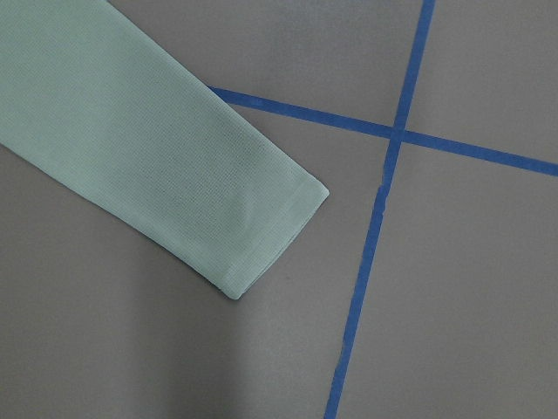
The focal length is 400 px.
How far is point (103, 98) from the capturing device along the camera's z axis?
0.34 m

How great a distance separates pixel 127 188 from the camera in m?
0.34

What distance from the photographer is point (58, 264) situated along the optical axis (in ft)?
1.14

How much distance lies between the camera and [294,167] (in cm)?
33.8

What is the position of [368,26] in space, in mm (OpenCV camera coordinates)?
(73, -150, 333)

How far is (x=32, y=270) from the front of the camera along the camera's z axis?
0.35m

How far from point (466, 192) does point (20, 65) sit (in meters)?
0.39

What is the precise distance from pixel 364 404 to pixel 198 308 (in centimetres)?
16.8

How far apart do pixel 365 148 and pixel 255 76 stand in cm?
11.1

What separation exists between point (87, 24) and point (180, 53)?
0.08m

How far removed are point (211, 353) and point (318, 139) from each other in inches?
8.10

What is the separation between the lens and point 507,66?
0.34 m

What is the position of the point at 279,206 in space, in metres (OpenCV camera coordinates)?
(-0.001, -0.002, 0.341)

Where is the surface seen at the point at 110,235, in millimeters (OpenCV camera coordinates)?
(-146, 23, 347)

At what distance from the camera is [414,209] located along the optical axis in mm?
343

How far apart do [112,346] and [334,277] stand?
0.661 ft

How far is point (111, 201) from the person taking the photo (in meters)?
0.34

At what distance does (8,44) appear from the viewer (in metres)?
0.33
